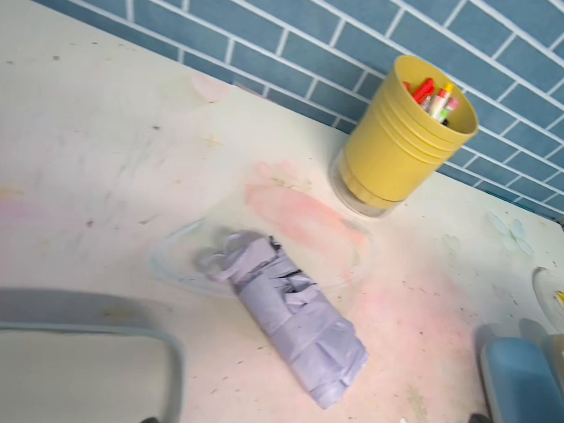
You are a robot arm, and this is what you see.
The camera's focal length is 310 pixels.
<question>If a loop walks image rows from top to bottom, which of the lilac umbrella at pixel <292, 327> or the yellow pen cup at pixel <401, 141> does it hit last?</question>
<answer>the lilac umbrella</answer>
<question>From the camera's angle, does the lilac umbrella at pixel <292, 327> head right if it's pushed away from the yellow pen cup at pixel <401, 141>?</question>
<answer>no</answer>
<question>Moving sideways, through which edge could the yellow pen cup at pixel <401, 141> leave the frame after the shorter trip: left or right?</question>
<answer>right</answer>
